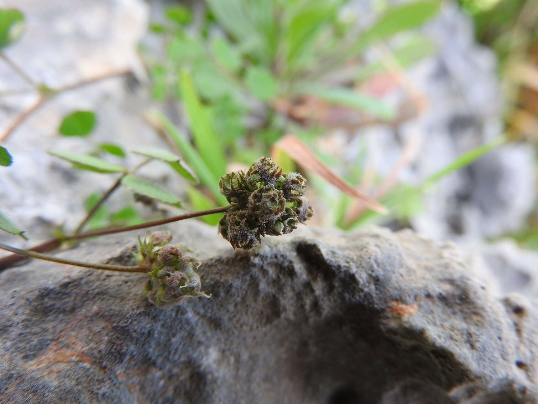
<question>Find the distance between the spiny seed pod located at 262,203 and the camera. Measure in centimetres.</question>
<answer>3.7 cm.</answer>
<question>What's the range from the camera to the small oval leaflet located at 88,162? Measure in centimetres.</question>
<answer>4.6 cm.</answer>
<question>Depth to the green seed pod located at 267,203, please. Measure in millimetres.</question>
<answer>37 mm.</answer>
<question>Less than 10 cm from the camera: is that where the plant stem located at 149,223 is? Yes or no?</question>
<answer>Yes.</answer>
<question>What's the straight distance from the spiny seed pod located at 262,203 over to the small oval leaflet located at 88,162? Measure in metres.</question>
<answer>0.021 m.</answer>
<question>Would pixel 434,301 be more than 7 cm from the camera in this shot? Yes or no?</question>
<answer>No.</answer>
